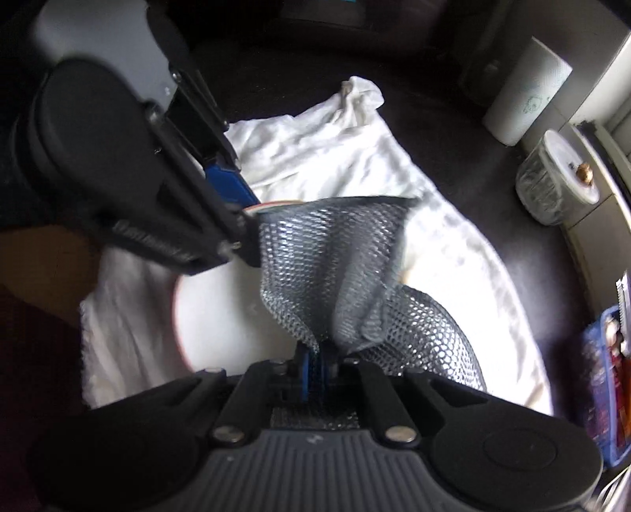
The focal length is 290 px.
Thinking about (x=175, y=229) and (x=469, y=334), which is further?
(x=469, y=334)

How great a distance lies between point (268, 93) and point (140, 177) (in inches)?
11.87

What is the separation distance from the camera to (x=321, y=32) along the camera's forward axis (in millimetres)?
317

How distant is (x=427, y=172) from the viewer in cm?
28.0

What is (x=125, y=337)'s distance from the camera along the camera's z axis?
170mm

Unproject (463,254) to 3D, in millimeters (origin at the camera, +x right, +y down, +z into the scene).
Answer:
(133, -22, 240)

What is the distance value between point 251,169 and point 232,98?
0.133 metres

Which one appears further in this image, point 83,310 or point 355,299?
point 83,310

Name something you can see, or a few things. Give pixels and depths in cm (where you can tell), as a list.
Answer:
- lidded glass jar [552,185]
- paper towel roll [529,91]: 26.3 cm
- white bowl [221,307]
- grey mesh dishcloth [323,268]

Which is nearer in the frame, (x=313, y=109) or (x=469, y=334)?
(x=469, y=334)

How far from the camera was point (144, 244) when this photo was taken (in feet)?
0.253

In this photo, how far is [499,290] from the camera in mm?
230

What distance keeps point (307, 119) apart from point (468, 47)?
380 mm

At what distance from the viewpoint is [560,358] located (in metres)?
0.219

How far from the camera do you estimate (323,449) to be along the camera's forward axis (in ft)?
0.163

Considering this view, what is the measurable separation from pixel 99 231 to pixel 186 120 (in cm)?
8.2

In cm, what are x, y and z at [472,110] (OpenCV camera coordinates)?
(25.6, -27.2, 37.0)

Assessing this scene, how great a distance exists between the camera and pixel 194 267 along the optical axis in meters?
0.104
